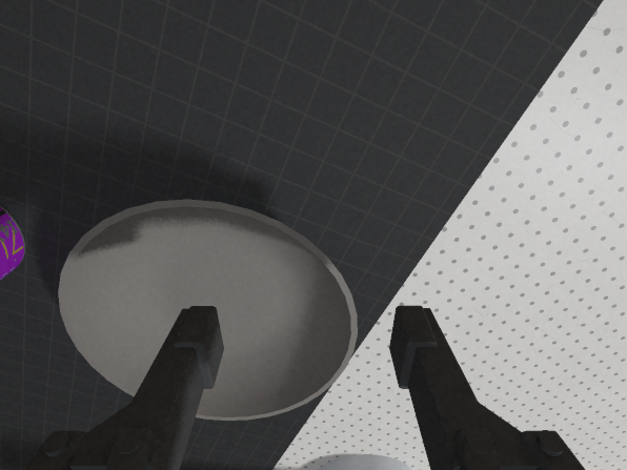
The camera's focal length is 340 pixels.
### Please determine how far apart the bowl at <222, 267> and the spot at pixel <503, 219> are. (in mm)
144 millimetres

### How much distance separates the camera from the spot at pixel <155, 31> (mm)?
129 millimetres

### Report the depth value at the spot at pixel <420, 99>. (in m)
0.142 metres

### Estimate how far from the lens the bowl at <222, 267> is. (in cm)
17.8 centimetres

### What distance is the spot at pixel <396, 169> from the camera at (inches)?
6.2 inches

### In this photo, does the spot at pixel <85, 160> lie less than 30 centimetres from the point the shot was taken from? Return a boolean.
True

